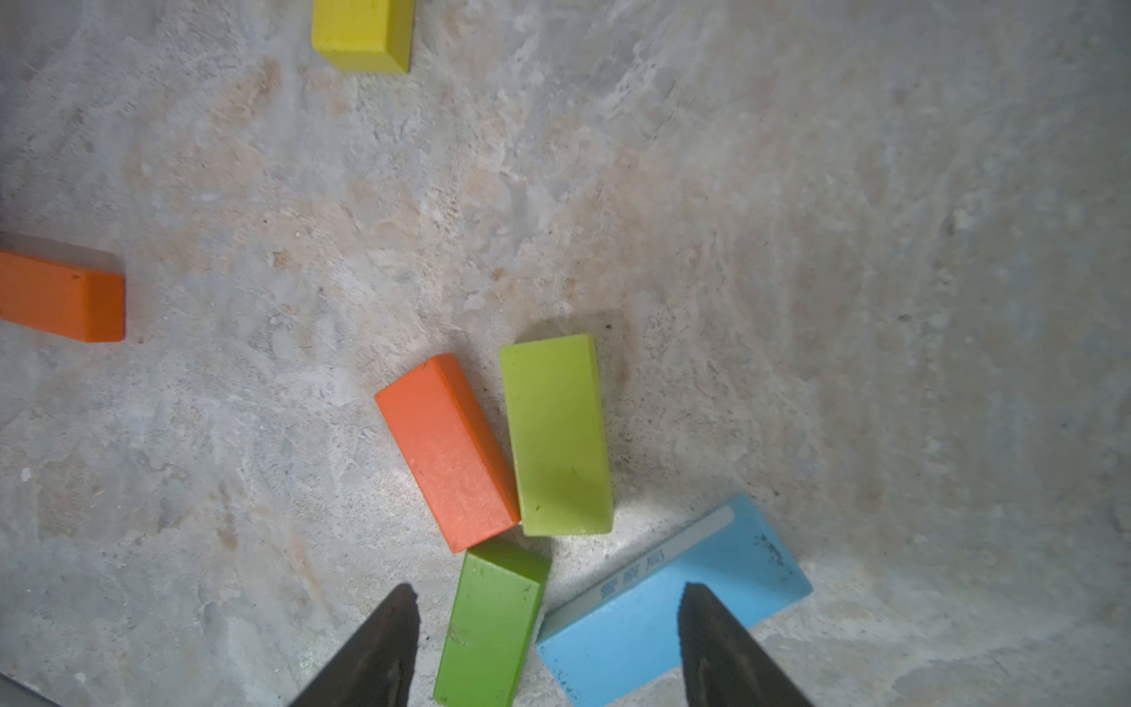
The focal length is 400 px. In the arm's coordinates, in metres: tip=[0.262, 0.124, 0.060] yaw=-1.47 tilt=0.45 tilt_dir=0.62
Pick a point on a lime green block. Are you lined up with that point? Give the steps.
Lime green block: pixel (557, 433)
Where the gripper would land: (577, 529)
Offset right in the picture ≈ -0.007 m
Offset up in the picture ≈ 0.030 m
Picture right, in the arm's axes = (cos(yaw), sin(yaw)) = (cos(-1.47), sin(-1.47)) = (0.101, -0.995)
Picture up, in the arm's axes = (-sin(yaw), cos(yaw)) = (0.995, 0.101)
Move = offset right · picture right + offset up · picture up = -0.007 · (0.101, -0.995) + 0.030 · (0.995, 0.101) = (0.029, 0.010) m
Goal = tip + move = (0.262, 0.124) + (0.029, 0.010) = (0.291, 0.134) m
Distance to move = √(0.029² + 0.010²) = 0.031 m
Lined up (within 0.02 m)? 0.031 ≥ 0.02, so no
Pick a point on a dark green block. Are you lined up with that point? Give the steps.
Dark green block: pixel (489, 624)
Where the gripper would land: (577, 529)
Offset right in the picture ≈ -0.032 m
Offset up in the picture ≈ -0.038 m
Picture right, in the arm's axes = (cos(yaw), sin(yaw)) = (cos(-1.47), sin(-1.47)) = (0.101, -0.995)
Picture up, in the arm's axes = (-sin(yaw), cos(yaw)) = (0.995, 0.101)
Move = offset right · picture right + offset up · picture up = -0.032 · (0.101, -0.995) + (-0.038) · (0.995, 0.101) = (-0.041, 0.028) m
Goal = tip + move = (0.262, 0.124) + (-0.041, 0.028) = (0.221, 0.152) m
Distance to move = √((-0.041)² + 0.028²) = 0.050 m
Lined up (within 0.02 m)? 0.050 ≥ 0.02, so no
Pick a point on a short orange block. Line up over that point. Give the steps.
Short orange block: pixel (447, 453)
Where the gripper would land: (577, 529)
Offset right in the picture ≈ -0.046 m
Offset up in the picture ≈ 0.021 m
Picture right, in the arm's axes = (cos(yaw), sin(yaw)) = (cos(-1.47), sin(-1.47)) = (0.101, -0.995)
Picture up, in the arm's axes = (-sin(yaw), cos(yaw)) = (0.995, 0.101)
Move = offset right · picture right + offset up · picture up = -0.046 · (0.101, -0.995) + 0.021 · (0.995, 0.101) = (0.016, 0.048) m
Goal = tip + move = (0.262, 0.124) + (0.016, 0.048) = (0.278, 0.172) m
Distance to move = √(0.016² + 0.048²) = 0.051 m
Lined up already (within 0.02 m)? 0.051 ≥ 0.02, so no
